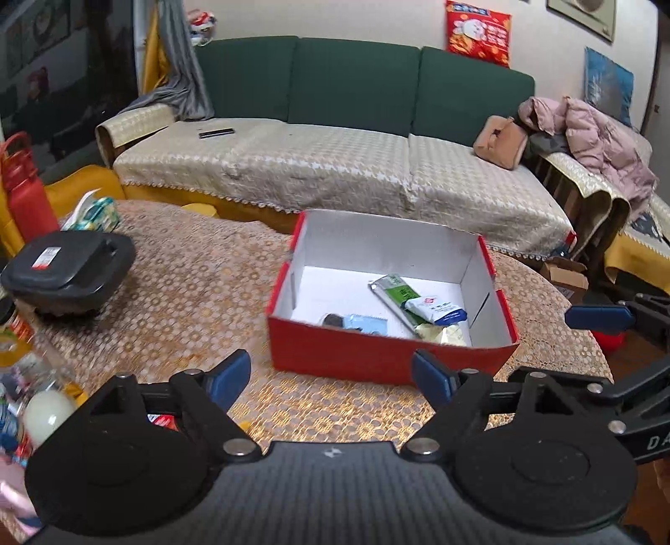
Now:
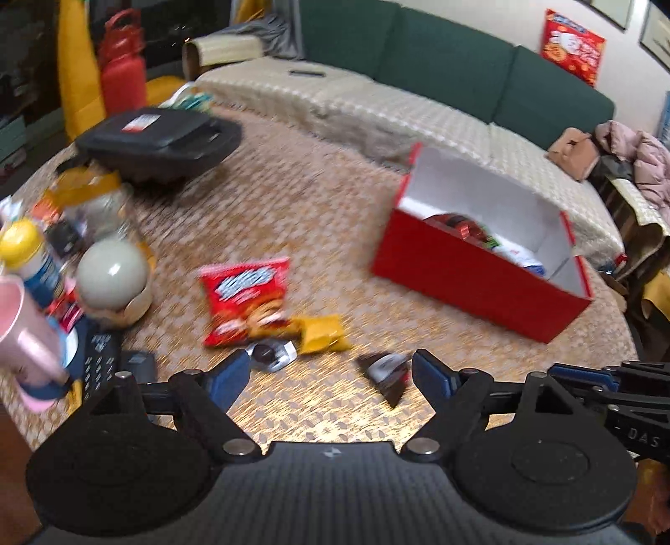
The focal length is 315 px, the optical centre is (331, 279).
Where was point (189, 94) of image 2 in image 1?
[93, 200]
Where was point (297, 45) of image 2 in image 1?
[205, 103]
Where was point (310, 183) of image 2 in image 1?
[212, 277]
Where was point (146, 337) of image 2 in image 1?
hidden
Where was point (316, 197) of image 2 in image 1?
[218, 293]
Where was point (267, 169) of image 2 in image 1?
[171, 270]
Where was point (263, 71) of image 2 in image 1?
[175, 140]
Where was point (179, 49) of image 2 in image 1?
[93, 133]
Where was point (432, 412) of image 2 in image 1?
hidden
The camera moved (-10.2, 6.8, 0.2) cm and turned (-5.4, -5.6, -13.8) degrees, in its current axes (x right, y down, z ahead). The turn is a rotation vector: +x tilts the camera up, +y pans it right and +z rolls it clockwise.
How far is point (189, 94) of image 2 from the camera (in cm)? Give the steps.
Same point in image 1: (93, 200)
Lens distortion: too large to triangulate
Estimated depth ≈ 54.2 cm
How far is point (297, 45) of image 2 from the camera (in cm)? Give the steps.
Same point in image 1: (205, 103)
Lens distortion: too large to triangulate
Estimated depth ≈ 133.2 cm
